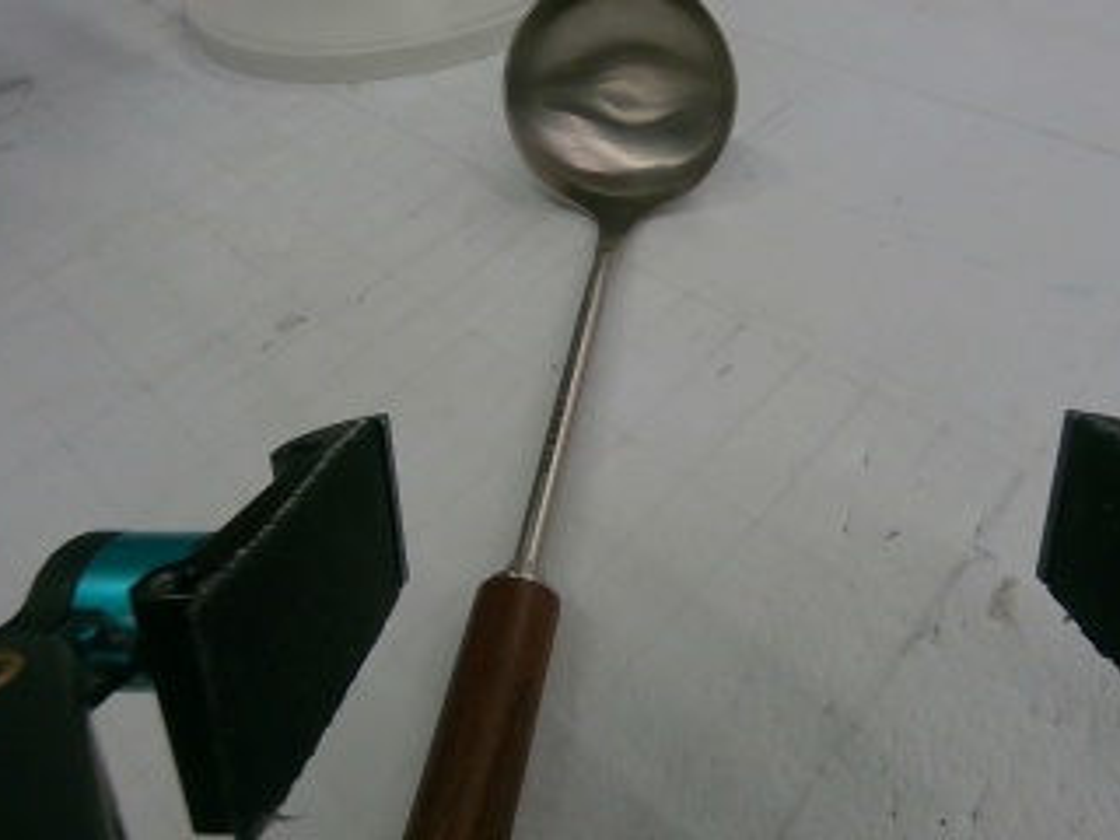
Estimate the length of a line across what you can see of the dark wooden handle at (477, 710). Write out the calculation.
Physical size ≈ 1.6 cm
Opposite edges: (445, 701), (533, 726)
Apparent size = √((533 − 445)² + (726 − 701)²) = 91 px
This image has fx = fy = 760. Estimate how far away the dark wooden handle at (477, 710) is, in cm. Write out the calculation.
Depth = focal length × physical size ÷ apparent size = 760 × 1.6 ÷ 91 = 13.4 cm
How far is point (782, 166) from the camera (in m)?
0.249
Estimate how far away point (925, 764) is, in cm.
13.3
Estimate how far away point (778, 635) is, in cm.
15.0
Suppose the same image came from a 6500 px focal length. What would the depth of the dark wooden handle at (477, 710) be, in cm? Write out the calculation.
Depth = focal length × physical size ÷ apparent size = 6500 × 1.6 ÷ 91 = 114.3 cm
